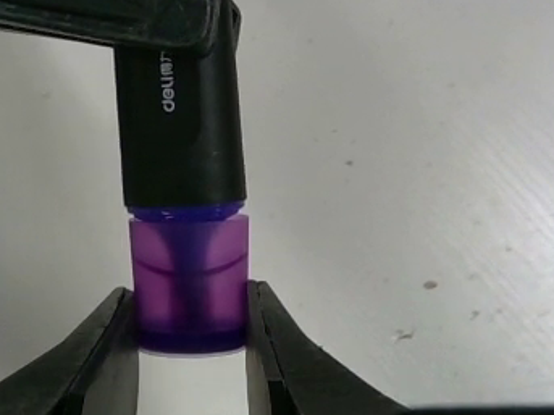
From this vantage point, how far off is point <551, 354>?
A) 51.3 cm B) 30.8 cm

B

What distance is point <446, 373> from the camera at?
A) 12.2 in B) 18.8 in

A

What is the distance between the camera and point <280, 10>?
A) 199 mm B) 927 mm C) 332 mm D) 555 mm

C

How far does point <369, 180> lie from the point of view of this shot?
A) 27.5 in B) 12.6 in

B

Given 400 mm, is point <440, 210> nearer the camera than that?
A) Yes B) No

A

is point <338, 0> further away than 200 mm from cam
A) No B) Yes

B

